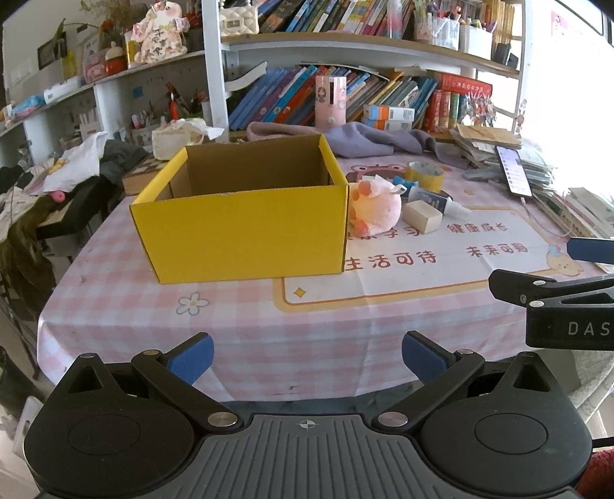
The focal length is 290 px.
**Question:** What distance separates the spot at pixel (228, 41) from the camera, in inches? Roughly is fine. Format: JSON
**Answer:** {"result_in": 23}

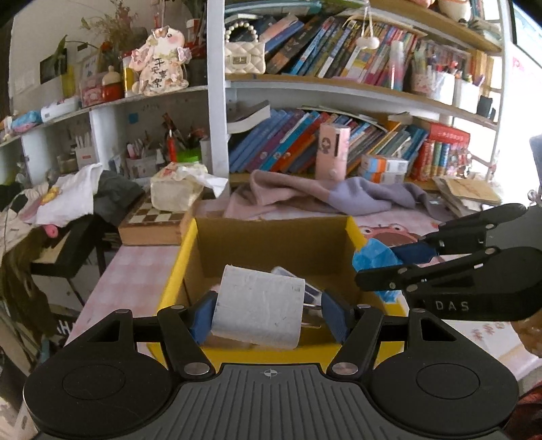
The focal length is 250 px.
**Question:** What distance separates the spot at pixel (339, 153) from the camera, in inches? Roughly is fine. Format: JSON
**Answer:** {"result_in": 25}

